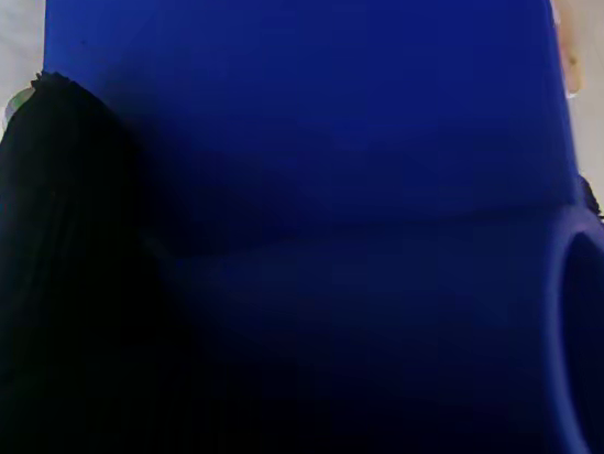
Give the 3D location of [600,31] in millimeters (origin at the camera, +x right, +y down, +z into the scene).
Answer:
(172, -113, 333)

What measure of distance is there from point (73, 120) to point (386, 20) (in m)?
0.052

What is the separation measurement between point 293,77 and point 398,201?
2.6 cm

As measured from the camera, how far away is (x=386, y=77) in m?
0.074

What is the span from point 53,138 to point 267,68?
34 millimetres

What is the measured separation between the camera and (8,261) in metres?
0.073

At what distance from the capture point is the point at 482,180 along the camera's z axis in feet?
0.212

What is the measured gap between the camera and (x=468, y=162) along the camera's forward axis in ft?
0.216

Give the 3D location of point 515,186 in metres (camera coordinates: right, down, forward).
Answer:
(0.022, -0.004, 0.062)

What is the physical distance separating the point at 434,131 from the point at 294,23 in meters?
0.030

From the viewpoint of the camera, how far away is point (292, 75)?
0.277 ft

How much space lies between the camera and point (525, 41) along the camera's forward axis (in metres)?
0.064

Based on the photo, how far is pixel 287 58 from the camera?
86 millimetres

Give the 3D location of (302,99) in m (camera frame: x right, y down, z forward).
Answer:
(0.000, -0.018, 0.083)

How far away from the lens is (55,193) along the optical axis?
0.082 m

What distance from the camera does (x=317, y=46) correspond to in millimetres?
82
